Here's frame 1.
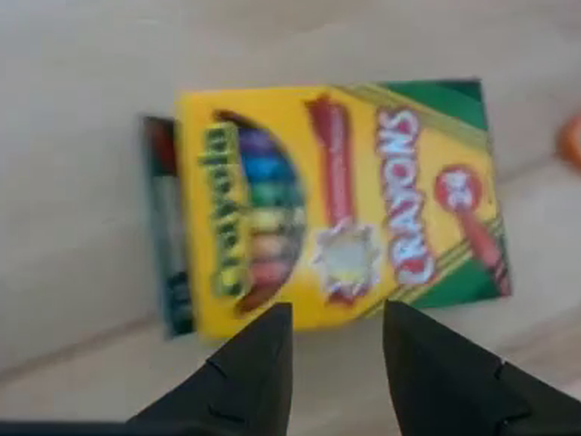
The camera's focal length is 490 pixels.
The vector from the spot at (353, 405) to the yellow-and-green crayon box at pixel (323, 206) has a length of 73 mm.
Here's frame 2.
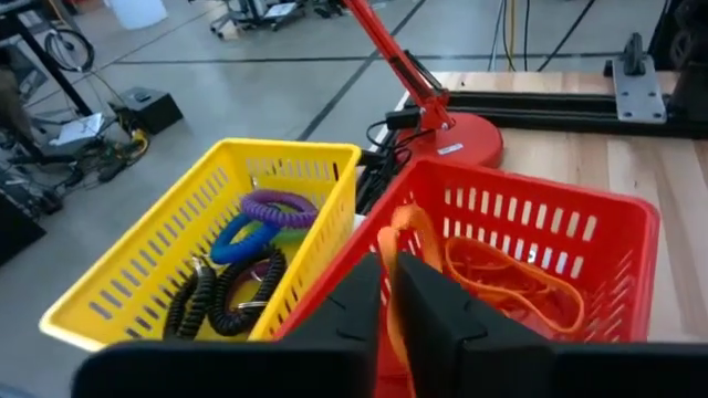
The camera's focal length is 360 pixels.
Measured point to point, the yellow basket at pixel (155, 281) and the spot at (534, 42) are 3041 mm apart.
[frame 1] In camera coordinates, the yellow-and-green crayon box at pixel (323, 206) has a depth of 142 mm.
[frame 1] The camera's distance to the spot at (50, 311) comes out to 154 mm.
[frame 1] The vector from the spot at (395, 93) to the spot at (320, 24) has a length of 49 mm.
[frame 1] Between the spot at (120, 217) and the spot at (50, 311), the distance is 37 mm.
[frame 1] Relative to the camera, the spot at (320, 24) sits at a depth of 180 mm.
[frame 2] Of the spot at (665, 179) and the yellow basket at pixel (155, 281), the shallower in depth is the yellow basket at pixel (155, 281).
